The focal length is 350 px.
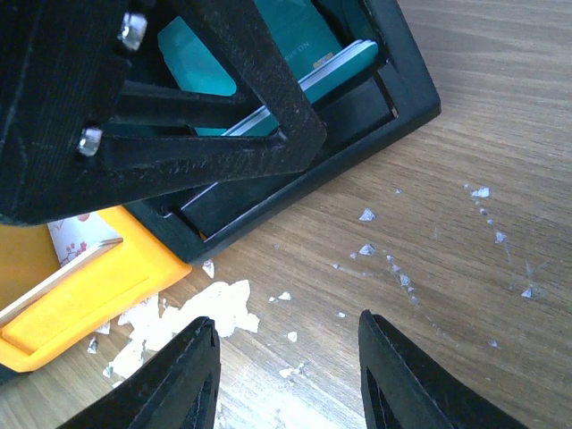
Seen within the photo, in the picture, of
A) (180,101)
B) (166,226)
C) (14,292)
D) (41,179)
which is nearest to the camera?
(41,179)

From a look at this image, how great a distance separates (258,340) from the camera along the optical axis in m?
0.163

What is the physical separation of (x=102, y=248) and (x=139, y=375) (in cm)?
10.5

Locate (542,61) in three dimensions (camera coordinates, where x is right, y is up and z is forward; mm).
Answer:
(101, 61, 137)

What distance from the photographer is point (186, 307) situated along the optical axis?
186mm

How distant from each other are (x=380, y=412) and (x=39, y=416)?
23.7 centimetres

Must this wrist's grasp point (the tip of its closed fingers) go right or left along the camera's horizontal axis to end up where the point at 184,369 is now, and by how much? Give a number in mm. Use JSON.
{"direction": "left", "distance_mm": 21}

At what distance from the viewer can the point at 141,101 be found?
10.6 cm

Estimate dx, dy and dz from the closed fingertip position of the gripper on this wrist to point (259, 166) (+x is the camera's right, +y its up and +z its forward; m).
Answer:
(-0.008, 0.046, 0.000)

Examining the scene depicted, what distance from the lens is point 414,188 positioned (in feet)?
0.485

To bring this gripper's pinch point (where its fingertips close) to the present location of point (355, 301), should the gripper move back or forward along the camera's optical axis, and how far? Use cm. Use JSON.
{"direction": "forward", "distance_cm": 5.2}

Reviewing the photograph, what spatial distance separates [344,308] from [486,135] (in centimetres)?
9.2

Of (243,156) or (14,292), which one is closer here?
(243,156)

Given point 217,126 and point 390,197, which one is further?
point 390,197

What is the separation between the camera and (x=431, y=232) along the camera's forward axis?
0.141 meters

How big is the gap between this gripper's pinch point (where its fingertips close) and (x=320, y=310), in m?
0.060

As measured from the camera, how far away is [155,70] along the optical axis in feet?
0.610

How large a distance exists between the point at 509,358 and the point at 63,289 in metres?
0.184

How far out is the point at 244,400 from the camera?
0.160m

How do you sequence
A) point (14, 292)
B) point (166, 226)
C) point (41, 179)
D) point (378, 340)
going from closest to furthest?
point (41, 179), point (378, 340), point (166, 226), point (14, 292)

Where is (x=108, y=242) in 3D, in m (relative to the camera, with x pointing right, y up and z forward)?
(-0.078, -0.012, 0.152)

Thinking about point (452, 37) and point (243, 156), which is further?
point (452, 37)

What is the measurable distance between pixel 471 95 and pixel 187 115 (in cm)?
11.6

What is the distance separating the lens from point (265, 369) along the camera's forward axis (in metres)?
0.159

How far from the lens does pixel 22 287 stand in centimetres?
18.8

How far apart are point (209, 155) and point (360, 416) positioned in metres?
0.118

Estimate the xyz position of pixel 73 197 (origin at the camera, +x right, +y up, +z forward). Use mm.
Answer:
(-40, 4, 65)
